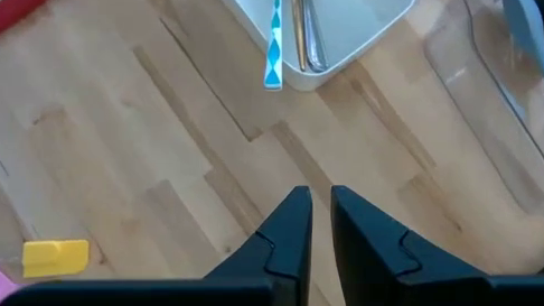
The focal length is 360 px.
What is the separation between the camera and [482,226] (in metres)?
0.360

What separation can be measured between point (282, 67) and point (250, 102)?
65 mm

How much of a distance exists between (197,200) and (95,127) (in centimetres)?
12.7

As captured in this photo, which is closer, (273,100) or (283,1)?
(283,1)

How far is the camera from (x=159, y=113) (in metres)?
0.378

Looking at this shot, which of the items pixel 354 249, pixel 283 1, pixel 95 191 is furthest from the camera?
pixel 95 191

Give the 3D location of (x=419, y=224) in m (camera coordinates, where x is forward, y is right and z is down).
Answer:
(0.361, 0.149, 0.072)

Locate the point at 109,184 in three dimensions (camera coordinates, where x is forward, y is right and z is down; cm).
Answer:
(36.8, -16.0, 3.1)

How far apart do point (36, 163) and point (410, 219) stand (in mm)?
376

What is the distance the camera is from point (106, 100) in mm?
379

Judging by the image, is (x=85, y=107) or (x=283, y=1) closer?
(x=283, y=1)

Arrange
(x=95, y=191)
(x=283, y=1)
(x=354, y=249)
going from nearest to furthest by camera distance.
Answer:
(x=354, y=249) → (x=283, y=1) → (x=95, y=191)

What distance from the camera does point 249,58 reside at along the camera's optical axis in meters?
0.385

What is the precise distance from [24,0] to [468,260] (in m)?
0.523

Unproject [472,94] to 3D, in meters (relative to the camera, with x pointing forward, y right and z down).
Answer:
(0.379, 0.218, -0.063)

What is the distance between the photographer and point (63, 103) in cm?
37.9

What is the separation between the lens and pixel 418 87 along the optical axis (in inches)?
14.98

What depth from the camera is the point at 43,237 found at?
36.2cm

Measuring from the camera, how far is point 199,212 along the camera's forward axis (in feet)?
1.196

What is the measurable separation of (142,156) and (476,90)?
358mm

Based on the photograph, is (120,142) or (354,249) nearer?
(354,249)

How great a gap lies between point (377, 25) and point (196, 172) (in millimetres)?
245

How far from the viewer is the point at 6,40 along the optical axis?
15.26 inches
